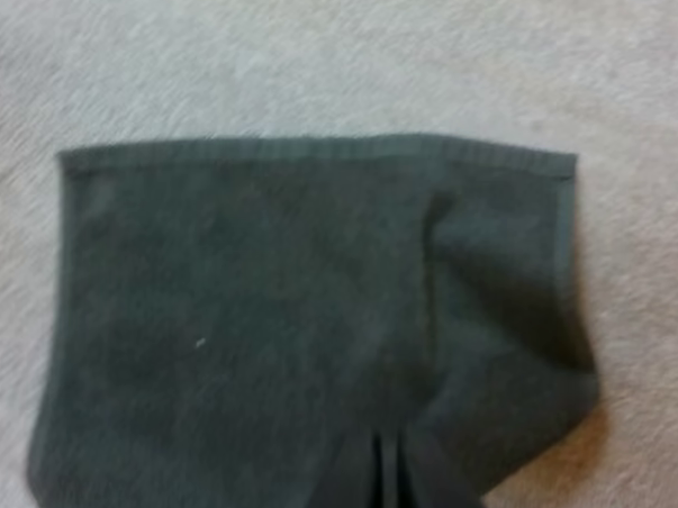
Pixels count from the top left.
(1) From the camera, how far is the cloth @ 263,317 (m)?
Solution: 0.305m
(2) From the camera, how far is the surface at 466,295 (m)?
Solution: 0.299m
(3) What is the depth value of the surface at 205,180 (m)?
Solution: 0.313m
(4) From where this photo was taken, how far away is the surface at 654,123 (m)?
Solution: 0.300m
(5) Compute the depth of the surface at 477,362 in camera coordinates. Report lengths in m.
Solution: 0.293m
